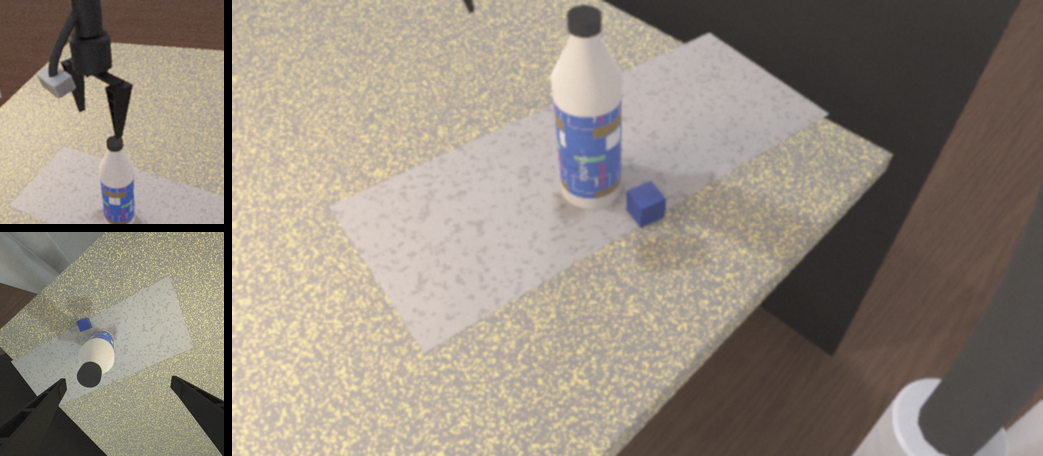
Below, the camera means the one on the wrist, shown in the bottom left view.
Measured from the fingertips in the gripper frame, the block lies 7.4 centimetres to the left, 4.2 centimetres up and 20.3 centimetres forward.
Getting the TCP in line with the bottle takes 2.7 centimetres to the left and 1.0 centimetres up.
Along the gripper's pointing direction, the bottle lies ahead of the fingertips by 5.4 centimetres.
